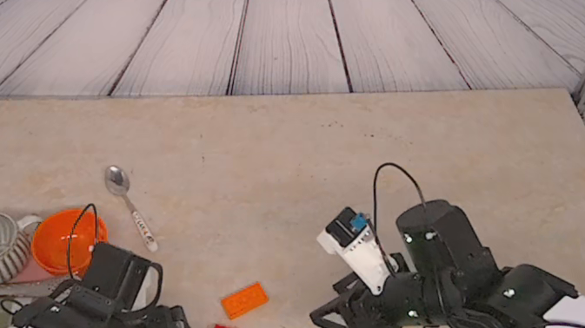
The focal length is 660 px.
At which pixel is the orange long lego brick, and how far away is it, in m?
(253, 297), 0.968 m
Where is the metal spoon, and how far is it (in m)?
(116, 177), 1.095 m
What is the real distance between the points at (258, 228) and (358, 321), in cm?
36.0
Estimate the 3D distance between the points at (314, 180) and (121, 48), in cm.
42.3
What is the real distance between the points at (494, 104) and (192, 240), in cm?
63.3
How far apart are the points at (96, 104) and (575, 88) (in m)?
0.915
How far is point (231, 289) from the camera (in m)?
0.988
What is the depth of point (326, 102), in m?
1.245
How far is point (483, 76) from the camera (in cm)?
125.0
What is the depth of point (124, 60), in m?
1.211
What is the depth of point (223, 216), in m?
1.078
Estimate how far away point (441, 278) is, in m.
0.623
